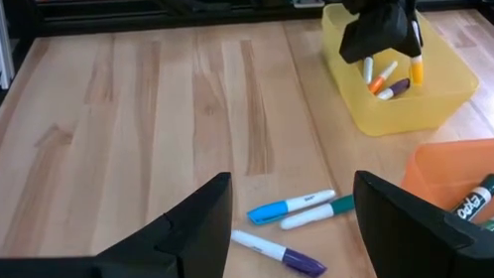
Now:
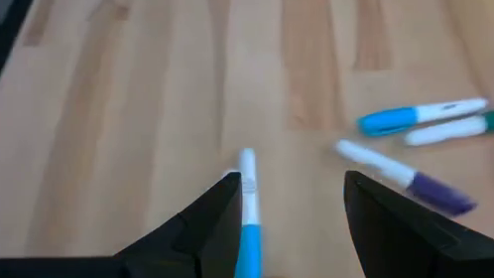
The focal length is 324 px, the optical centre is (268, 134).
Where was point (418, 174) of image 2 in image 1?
[287, 250]
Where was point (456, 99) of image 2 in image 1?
[315, 192]
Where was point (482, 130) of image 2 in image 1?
[332, 213]
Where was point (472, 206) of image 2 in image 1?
[324, 269]
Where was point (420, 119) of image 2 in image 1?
[289, 209]
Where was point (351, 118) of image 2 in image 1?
[243, 212]
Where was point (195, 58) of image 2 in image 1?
[125, 173]
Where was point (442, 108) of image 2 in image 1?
[304, 200]
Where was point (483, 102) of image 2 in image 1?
[333, 192]
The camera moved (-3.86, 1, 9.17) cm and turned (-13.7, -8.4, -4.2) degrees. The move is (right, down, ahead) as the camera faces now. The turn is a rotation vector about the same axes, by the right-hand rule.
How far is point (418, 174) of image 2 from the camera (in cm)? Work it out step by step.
Match in image 1: (287, 250)
Lens distortion: small
With the camera's turn undone = (287, 250) rotated by (13.7, 8.4, 4.2) degrees = (328, 172)
Parallax in x = 328 - 418 = -90 px
Pixels from centre = 328 - 268 = 60 px
Depth = (focal length * move right - pixels from centre * move ahead) / parallax = (324 * (-3.86) - 60 * 9.17) / (-90) = (-1250.64 - 550.2) / (-90) = -1800.84 / (-90) = 20.0 cm
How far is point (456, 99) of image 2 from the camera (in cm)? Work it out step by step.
Match in image 1: (315, 192)
Lens distortion: small
With the camera's turn undone = (315, 192) rotated by (13.7, 8.4, 4.2) degrees = (362, 120)
Parallax in x = 362 - 456 = -94 px
Pixels from centre = 362 - 268 = 94 px
Depth = (focal length * move right - pixels from centre * move ahead) / parallax = (324 * (-3.86) - 94 * 9.17) / (-94) = (-1250.64 - 861.98) / (-94) = -2112.62 / (-94) = 22.5 cm
